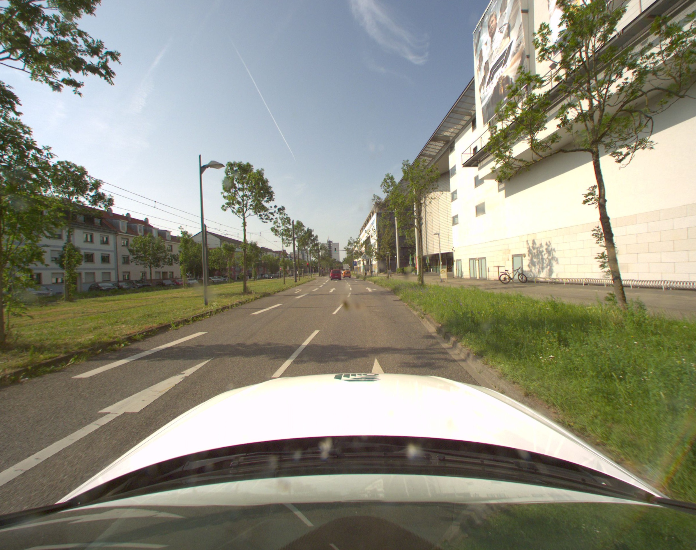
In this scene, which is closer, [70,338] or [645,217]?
[70,338]

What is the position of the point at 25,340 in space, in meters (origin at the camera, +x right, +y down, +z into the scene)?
(-6.11, 1.22, 5.30)

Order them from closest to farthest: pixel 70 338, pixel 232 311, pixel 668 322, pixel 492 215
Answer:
pixel 668 322 < pixel 70 338 < pixel 232 311 < pixel 492 215

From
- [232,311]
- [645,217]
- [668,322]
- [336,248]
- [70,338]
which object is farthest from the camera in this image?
[336,248]

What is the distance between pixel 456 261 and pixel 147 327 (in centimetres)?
3161

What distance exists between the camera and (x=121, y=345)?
5873mm

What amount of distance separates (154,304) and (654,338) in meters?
15.9

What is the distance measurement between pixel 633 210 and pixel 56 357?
2083 centimetres

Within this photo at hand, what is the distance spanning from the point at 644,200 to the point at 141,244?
176ft

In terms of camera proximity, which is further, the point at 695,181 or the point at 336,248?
the point at 336,248

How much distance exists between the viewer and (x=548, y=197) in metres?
17.9

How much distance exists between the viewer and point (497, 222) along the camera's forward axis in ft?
78.2

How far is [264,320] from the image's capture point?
27.8 feet

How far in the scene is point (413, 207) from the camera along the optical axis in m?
17.1

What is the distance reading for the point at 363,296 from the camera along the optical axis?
1498cm

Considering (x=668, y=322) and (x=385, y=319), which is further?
(x=385, y=319)

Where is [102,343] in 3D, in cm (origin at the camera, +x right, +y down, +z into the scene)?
(-488, 135, 554)

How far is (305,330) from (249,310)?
477 centimetres

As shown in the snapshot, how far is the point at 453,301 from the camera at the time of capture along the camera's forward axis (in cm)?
783

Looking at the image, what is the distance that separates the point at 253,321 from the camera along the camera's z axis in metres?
8.37

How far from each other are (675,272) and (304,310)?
1563 cm

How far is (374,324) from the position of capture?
745 centimetres

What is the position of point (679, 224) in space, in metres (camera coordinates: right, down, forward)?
(13.87, -2.07, 11.09)
